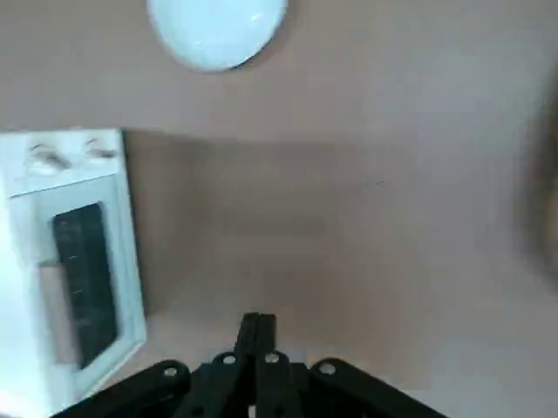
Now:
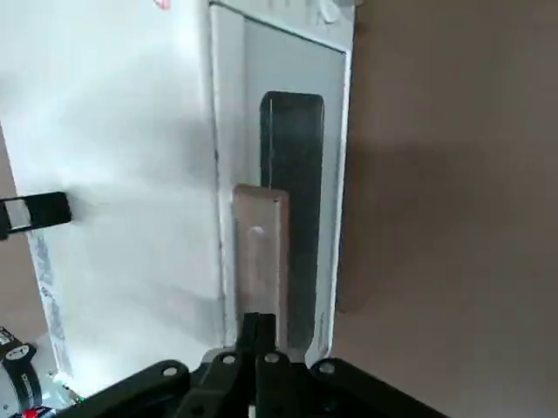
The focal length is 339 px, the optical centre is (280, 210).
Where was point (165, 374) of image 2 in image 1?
on the gripper
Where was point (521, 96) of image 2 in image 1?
[218, 190]
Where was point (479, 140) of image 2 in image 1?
[207, 210]
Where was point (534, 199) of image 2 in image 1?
[234, 239]
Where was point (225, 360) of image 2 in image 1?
on the gripper
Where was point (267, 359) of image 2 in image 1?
on the gripper
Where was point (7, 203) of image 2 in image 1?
out of view
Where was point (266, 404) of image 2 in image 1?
on the gripper
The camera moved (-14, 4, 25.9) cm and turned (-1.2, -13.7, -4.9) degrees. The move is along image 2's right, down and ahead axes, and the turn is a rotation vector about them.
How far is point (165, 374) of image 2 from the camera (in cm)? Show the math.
In image 1: it moves with the camera, so can't triangulate
Estimated depth ≈ 10.1 cm
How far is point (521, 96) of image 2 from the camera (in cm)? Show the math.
In image 1: (218, 190)
Lens distortion: small
Corrected for the turn = (218, 190) rotated by (1.2, 13.7, 4.9) degrees = (302, 181)
Parallax in x = 302 - 521 = -219 px
Pixels from centre = 302 - 280 = 22 px
Depth = (focal length × move right - pixels from centre × move ahead) / parallax = (339 × (-14) - 22 × 25.9) / (-219) = (-4746 - 569.8) / (-219) = -5315.8 / (-219) = 24.3 cm
